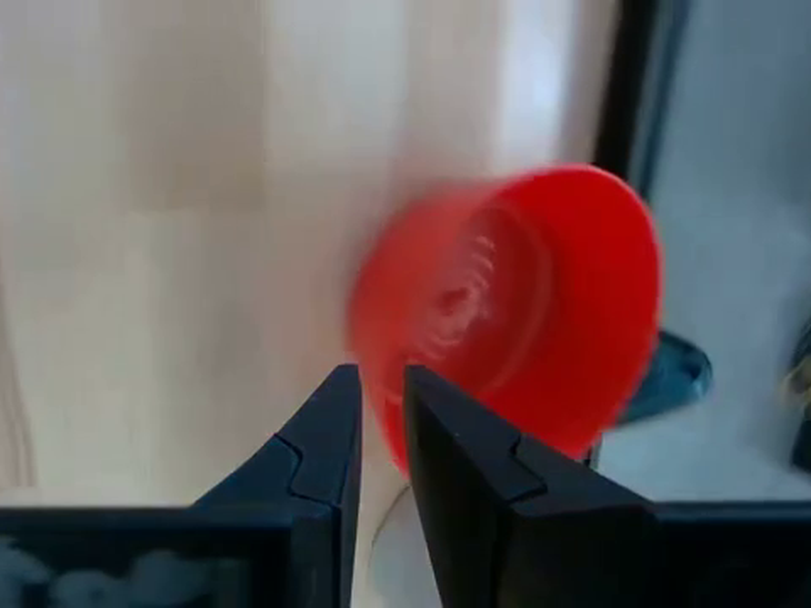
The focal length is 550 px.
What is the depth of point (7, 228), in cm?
14.5
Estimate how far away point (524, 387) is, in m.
0.23
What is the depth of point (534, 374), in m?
0.23
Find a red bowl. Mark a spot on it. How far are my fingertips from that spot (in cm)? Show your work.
Where the fingertips would meet: at (396, 395), depth ≈ 10.9 cm
Red bowl: at (514, 313), depth ≈ 22.9 cm
Forward = object depth - fingertip depth = 22.9 - 10.9 = 12.0 cm
Right of the fingertips ≈ 6.1 cm
Down from the fingertips ≈ -1.4 cm
Total distance = √(forward² + right² + down²) = √(12.0² + 6.1² + (-1.4)²) = 13.5 cm
